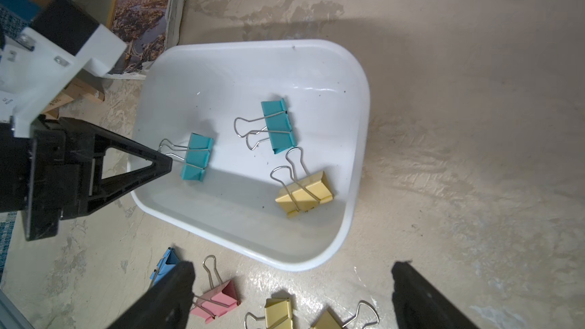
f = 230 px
How much does the wrist need to advance for the fingertips to be even with the yellow binder clip at (308, 193)?
Answer: About 110 millimetres
Distance the end effector must still advance to draw even with the small teal metal binder clip at (281, 138)?
Answer: About 157 millimetres
The yellow binder clip at (308, 193), left or right of the fingertips, and how much?
Answer: Right 13 millimetres
The gripper must shift which way to line up with the small teal metal binder clip at (281, 138), left or right?
Answer: Left
